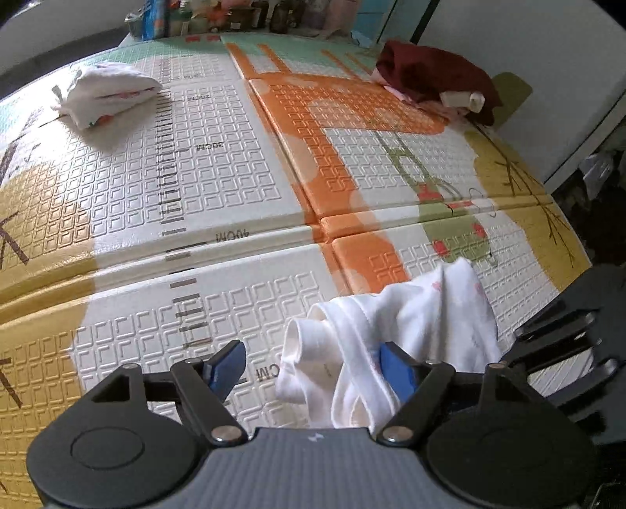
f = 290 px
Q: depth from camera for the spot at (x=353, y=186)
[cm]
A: approx. 28.6 cm
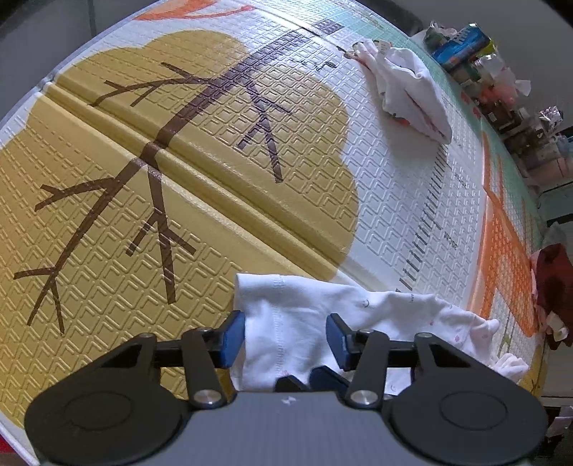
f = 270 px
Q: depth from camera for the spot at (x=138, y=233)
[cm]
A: approx. 16.5 cm
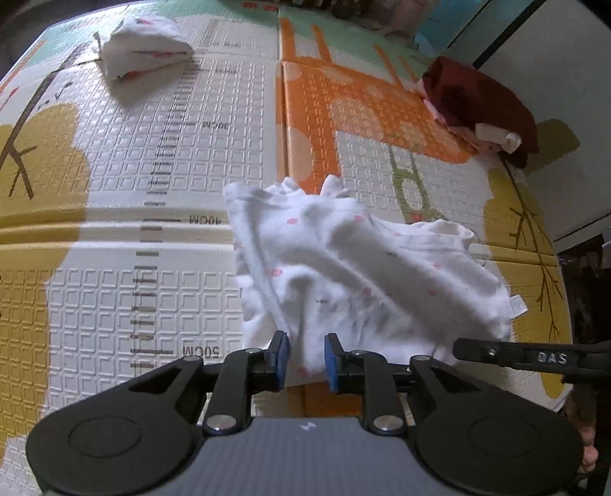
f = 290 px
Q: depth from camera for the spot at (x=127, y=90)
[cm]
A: approx. 24.1 cm
